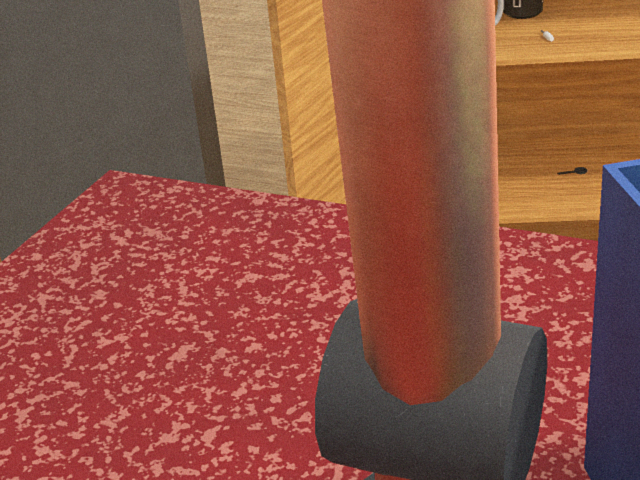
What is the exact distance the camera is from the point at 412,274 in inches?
19.11

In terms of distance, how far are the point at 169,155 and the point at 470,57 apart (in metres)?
1.486

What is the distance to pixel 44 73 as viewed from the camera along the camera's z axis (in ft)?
6.230

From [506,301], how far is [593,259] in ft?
0.309

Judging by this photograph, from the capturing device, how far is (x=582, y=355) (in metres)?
0.798

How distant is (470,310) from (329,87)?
1064mm

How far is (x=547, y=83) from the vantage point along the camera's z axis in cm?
210.3

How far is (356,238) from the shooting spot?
0.497 m

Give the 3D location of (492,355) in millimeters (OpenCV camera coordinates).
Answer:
(84, 56, 531)

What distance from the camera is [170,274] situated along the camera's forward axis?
93.6cm

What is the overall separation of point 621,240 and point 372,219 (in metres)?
0.170

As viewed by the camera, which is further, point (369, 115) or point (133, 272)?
point (133, 272)

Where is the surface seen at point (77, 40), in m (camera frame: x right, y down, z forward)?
(-0.407, -0.335, 1.831)

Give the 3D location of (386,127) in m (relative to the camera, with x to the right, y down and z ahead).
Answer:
(0.027, -0.046, 0.442)

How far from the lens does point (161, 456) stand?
2.436ft

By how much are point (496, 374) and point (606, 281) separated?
0.120m

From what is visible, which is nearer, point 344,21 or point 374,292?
point 344,21

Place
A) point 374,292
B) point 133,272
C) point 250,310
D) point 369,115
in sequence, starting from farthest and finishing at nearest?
point 133,272 → point 250,310 → point 374,292 → point 369,115

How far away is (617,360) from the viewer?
61.2cm

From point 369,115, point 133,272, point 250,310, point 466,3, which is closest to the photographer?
point 466,3

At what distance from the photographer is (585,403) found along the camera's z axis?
0.753 metres

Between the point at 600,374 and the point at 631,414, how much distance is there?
0.141ft

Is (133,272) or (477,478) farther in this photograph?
(133,272)
